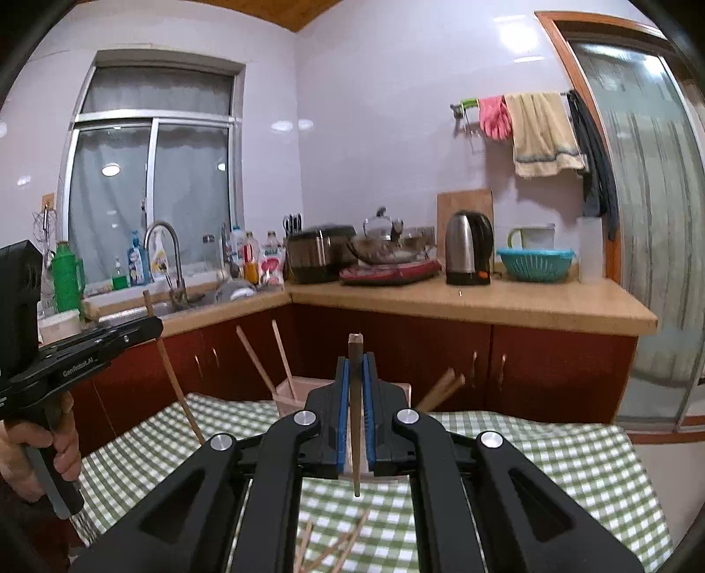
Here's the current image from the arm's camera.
pixel [240, 350] depth estimate: 84.7 cm
pixel [376, 76] depth (from camera): 113.9 cm
Euclidean distance pixel [152, 409] to pixel [240, 350]: 37.3 cm
distant one of pixel [476, 162], pixel [152, 409]: Pixel [476, 162]
d(pixel [476, 162], pixel [584, 244]): 58.2 cm
camera range to pixel [350, 502]: 29.7 cm
pixel [157, 143] camera range: 107.5 cm
viewer distance to pixel [584, 244]: 60.3 cm
